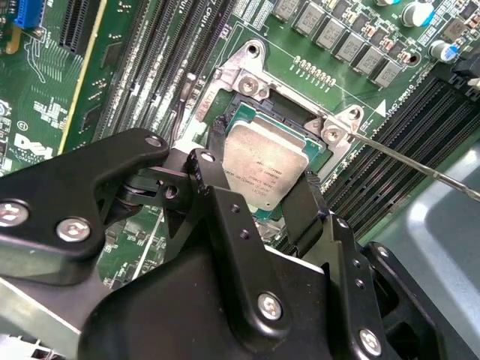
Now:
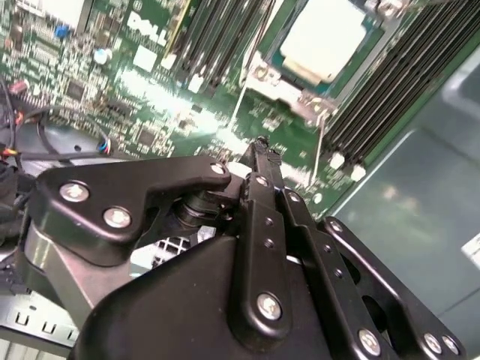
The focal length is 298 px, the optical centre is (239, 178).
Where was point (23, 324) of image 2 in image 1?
out of view
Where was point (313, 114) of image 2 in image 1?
hidden
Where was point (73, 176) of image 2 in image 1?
on the gripper
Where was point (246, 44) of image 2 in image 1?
hidden
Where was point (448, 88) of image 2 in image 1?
[413, 212]
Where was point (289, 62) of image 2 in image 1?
hidden
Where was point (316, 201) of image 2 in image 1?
hidden
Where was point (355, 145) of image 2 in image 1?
hidden
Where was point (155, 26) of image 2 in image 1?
[52, 148]
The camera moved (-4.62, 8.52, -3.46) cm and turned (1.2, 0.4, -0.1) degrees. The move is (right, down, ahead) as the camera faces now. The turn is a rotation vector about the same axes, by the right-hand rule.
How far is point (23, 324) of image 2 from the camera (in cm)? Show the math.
In image 1: out of view, so can't triangulate
Estimated depth ≈ 21.6 cm
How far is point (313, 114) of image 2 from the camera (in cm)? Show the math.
In image 1: hidden, so can't triangulate
Estimated depth ≈ 20.8 cm
